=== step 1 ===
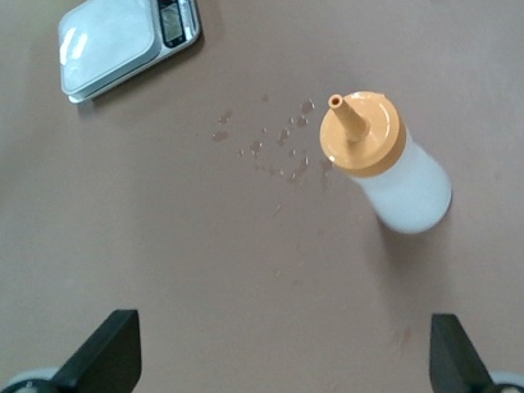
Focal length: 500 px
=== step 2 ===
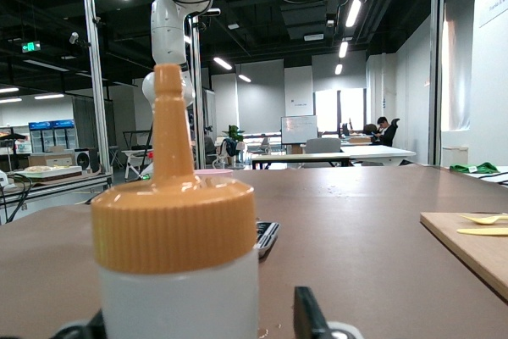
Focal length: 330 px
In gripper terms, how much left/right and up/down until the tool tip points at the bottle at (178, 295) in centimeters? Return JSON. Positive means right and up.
{"right_cm": -0.6, "up_cm": 3.7}
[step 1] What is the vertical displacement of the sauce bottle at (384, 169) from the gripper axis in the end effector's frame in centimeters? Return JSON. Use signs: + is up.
{"up_cm": 2.5}
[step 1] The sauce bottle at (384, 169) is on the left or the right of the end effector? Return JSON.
{"value": "right"}
